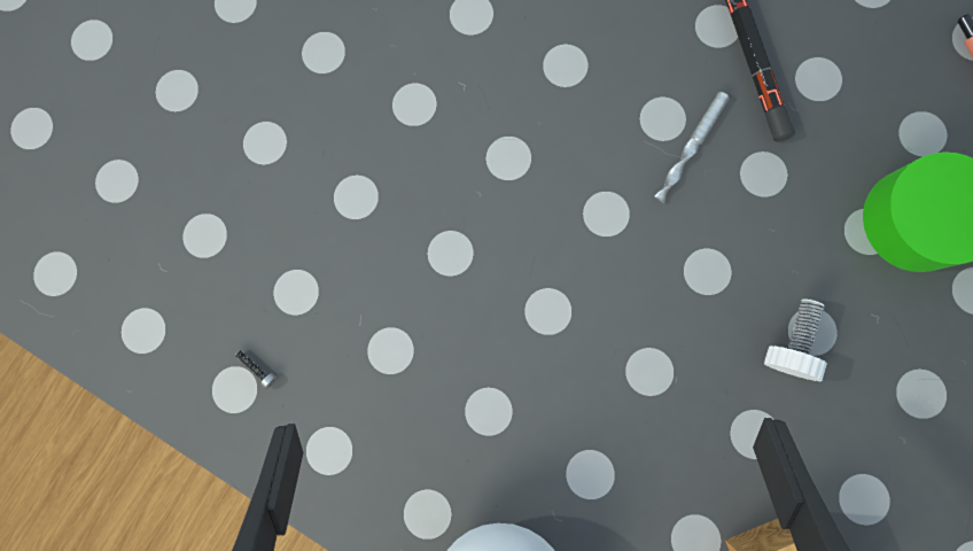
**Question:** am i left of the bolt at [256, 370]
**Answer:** nope

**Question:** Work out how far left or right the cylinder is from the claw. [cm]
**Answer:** I'd say 18.0 cm right.

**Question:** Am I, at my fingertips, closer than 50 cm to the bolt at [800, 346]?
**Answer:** yep

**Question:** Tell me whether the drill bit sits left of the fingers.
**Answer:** nope

